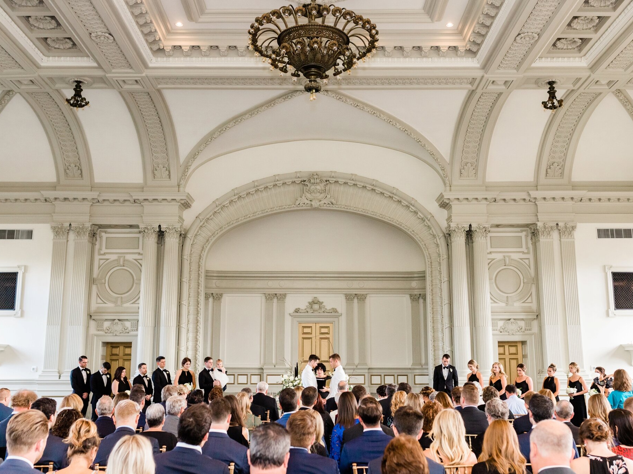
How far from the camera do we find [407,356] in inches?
709

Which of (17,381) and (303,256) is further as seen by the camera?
(303,256)

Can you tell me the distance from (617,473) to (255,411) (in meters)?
5.43

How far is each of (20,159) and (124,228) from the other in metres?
3.11

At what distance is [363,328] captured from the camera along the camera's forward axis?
18.1 m

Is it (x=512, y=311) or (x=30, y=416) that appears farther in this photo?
(x=512, y=311)

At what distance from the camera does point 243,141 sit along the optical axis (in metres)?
16.4

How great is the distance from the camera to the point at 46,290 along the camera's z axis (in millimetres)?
15247

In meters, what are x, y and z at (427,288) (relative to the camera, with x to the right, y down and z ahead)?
(3.04, 1.42, 16.70)

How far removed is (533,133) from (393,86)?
168 inches

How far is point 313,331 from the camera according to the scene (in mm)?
18220

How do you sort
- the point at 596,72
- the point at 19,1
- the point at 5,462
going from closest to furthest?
the point at 5,462 → the point at 19,1 → the point at 596,72

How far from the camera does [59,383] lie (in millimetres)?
14328

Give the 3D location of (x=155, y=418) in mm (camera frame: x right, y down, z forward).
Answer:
(-1371, 1550, 5237)

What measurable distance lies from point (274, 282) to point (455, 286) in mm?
5653

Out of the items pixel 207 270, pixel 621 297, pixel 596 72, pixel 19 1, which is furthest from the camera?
pixel 207 270

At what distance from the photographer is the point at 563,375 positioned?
14603 millimetres

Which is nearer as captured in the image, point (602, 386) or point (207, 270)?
point (602, 386)

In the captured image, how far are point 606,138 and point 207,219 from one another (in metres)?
10.6

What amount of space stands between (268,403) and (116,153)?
893 cm

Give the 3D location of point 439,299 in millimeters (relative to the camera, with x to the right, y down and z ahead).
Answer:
(3235, 1649, 16069)

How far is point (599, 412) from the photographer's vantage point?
19.4 feet

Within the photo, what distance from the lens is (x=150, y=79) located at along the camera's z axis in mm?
12652
